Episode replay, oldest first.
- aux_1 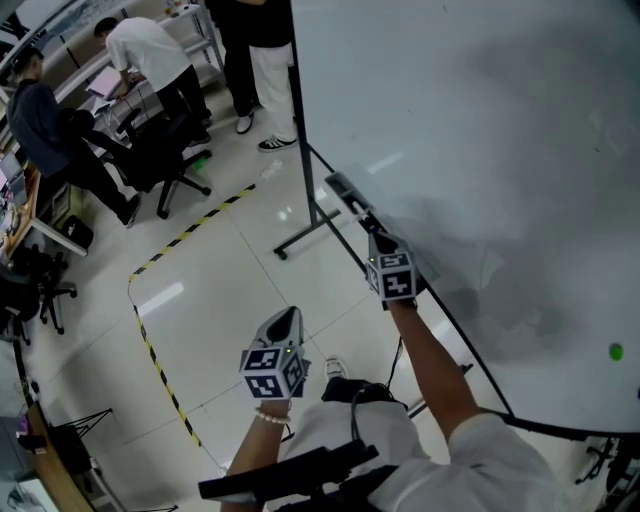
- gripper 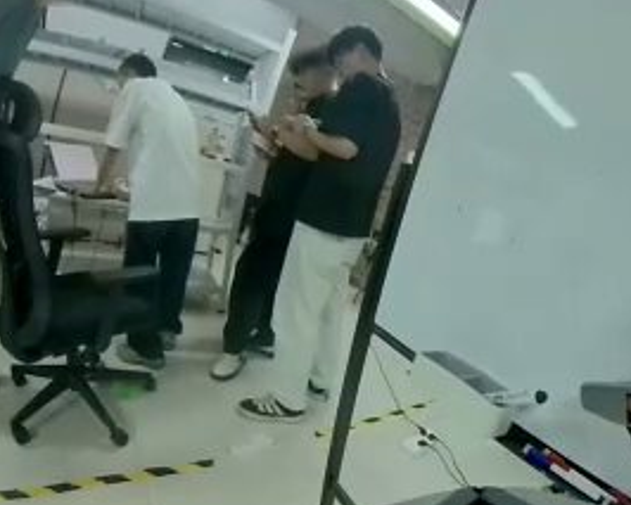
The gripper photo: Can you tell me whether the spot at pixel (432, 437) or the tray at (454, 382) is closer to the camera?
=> the tray at (454, 382)
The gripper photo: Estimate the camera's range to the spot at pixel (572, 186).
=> approximately 36 cm
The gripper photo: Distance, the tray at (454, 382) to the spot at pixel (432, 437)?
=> approximately 144 cm
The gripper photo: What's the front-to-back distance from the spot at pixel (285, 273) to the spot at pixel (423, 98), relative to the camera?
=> approximately 210 cm
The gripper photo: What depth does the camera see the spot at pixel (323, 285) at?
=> approximately 155 cm
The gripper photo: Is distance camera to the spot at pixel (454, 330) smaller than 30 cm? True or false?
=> false
